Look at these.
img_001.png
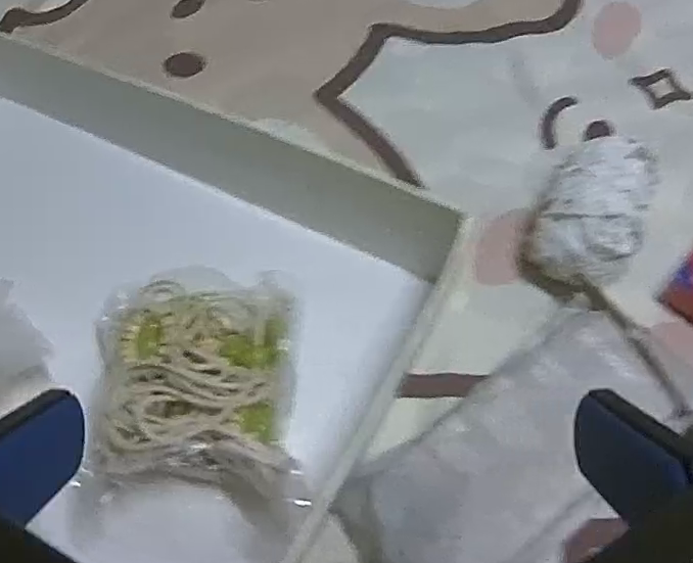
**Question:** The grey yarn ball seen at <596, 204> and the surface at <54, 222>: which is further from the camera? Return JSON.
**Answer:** {"answer": "surface at <54, 222>"}

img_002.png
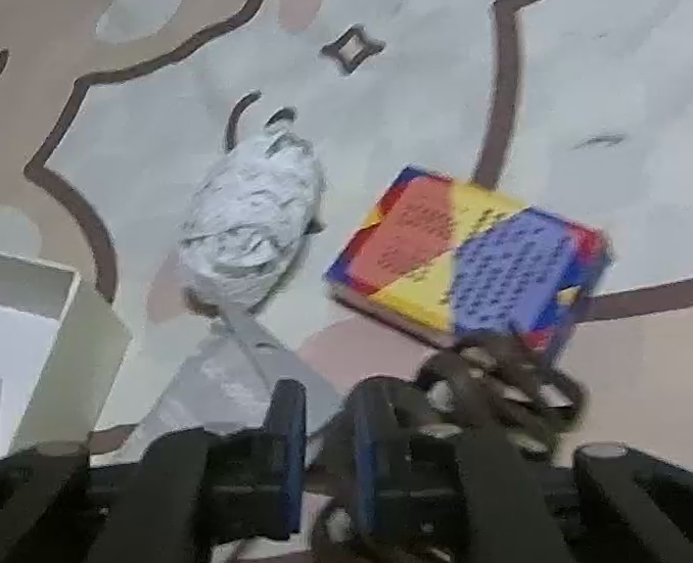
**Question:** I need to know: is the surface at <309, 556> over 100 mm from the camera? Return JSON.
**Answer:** {"answer": true}

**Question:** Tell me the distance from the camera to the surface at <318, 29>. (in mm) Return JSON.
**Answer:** {"answer_mm": 383}

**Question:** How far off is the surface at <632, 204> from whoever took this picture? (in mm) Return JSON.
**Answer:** {"answer_mm": 278}

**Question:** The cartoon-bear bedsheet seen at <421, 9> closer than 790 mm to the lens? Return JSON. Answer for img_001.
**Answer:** {"answer": true}

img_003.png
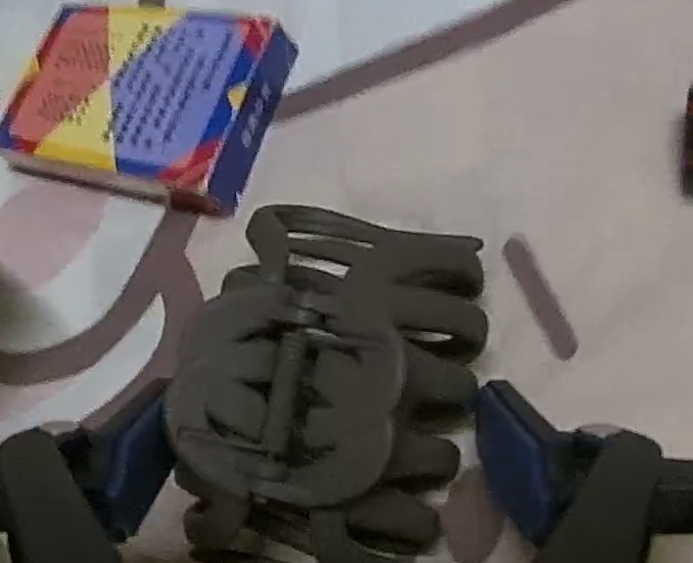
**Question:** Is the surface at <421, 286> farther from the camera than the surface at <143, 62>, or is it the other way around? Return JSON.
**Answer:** {"answer": "surface at <143, 62>"}

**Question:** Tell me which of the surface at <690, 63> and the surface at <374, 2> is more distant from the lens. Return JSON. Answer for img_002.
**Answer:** {"answer": "surface at <374, 2>"}

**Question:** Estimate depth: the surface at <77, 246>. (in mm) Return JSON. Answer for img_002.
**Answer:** {"answer_mm": 364}

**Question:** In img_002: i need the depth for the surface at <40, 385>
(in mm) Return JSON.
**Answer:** {"answer_mm": 265}

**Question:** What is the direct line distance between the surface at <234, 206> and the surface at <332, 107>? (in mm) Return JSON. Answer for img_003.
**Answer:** {"answer_mm": 41}

